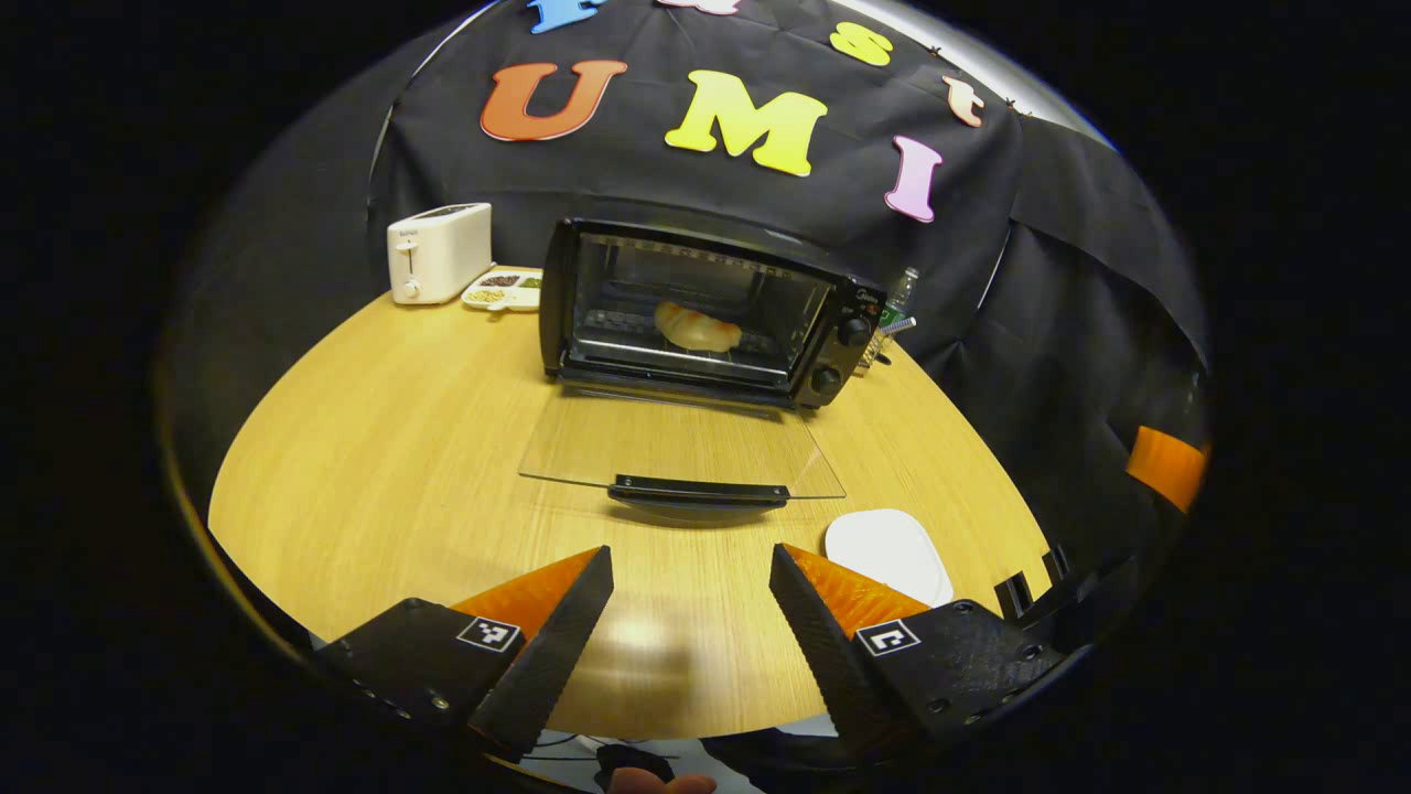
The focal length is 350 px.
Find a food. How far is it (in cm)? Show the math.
Pixel: (698, 332)
Edge pixels: (654, 317), (736, 346)
Span in the image = √((736 - 654)² + (346 - 317)²) = 87 px
Physical span ≈ 9.6 cm
Depth = focal length · physical span / span in the image = 350 · 9.6 / 87 = 38.6 cm
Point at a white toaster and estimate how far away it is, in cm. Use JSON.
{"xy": [438, 240], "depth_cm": 33.0}
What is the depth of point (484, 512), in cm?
20.9
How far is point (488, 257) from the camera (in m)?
0.525
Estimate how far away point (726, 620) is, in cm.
19.4
